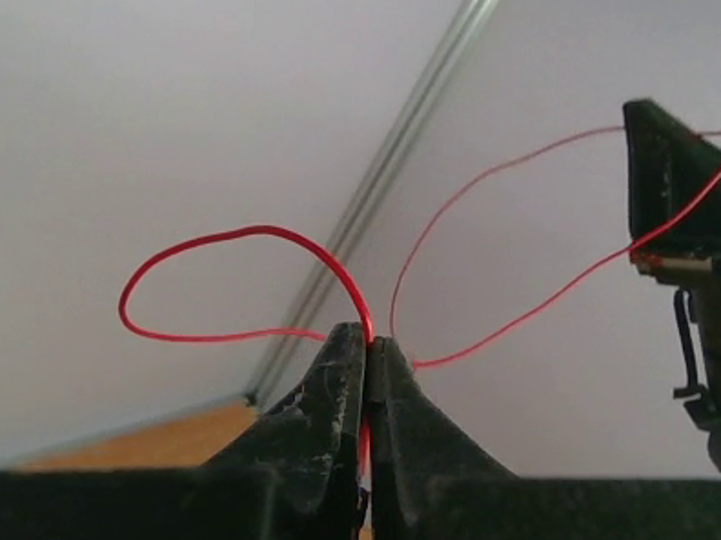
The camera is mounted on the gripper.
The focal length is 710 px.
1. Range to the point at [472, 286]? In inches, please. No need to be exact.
41
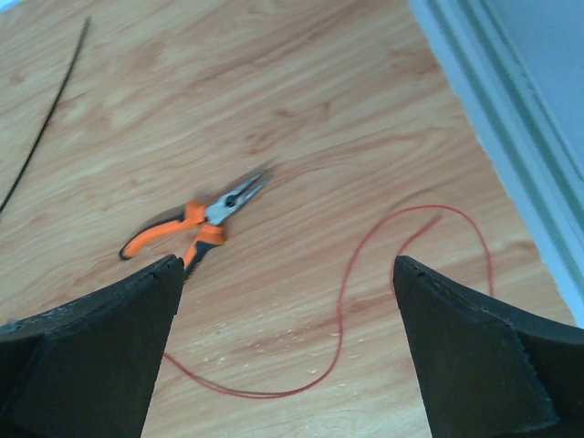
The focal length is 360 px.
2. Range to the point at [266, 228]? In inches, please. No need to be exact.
12
